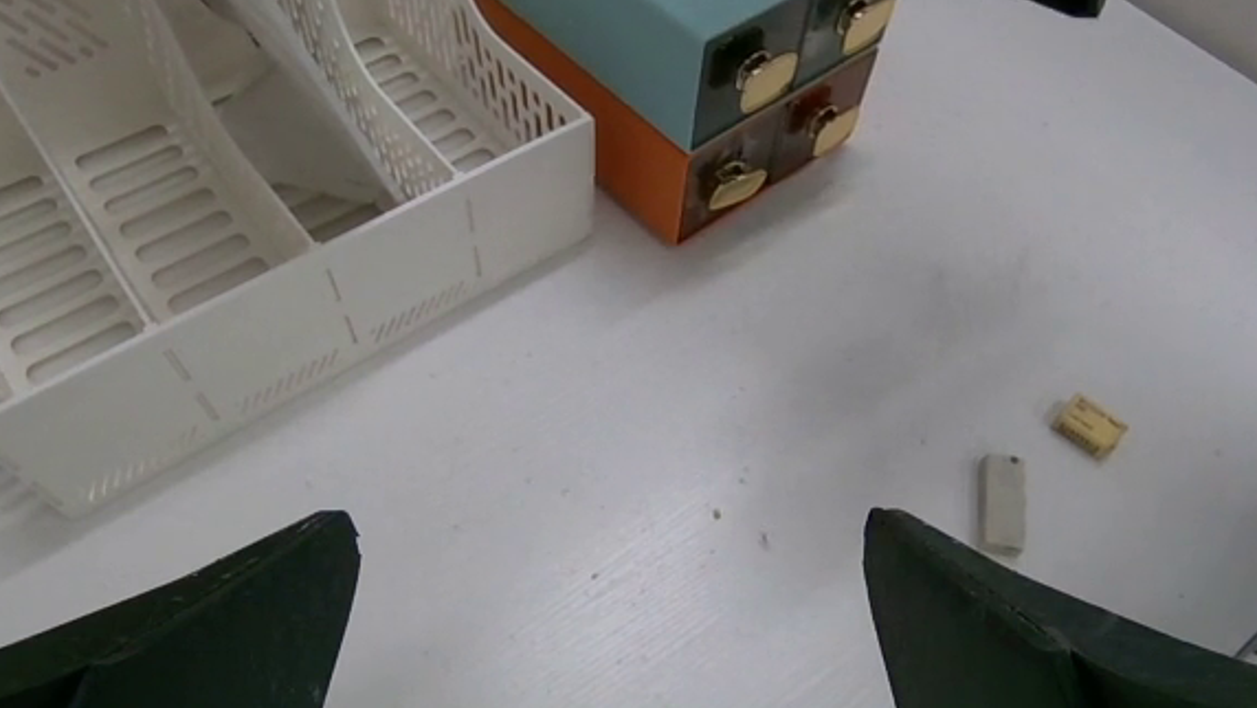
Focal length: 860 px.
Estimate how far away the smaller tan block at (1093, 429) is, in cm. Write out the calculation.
Real size: about 3.3 cm
Edge pixels: (1064, 407), (1114, 445)
Size in the image = sqrt((1114 - 1064)^2 + (445 - 407)^2) = 63 px
Distance = focal length * real size / size in the image = 860 * 3.3 / 63 = 45.0 cm
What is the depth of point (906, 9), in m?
0.672
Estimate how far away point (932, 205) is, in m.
0.562
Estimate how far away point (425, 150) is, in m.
0.448
